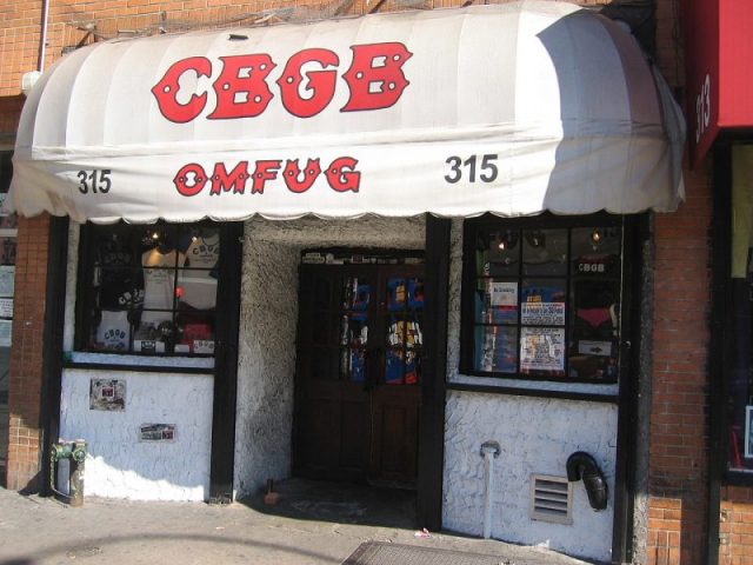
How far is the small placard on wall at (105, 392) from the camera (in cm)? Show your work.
Edge pixels: (89, 394), (126, 394)
True size ~ 33.5 cm
Apparent size = 126 - 89 = 37 px
Focal length ~ 710 px
Depth = focal length * true size / apparent size = 710 * 33.5 / 37 = 642.8 cm
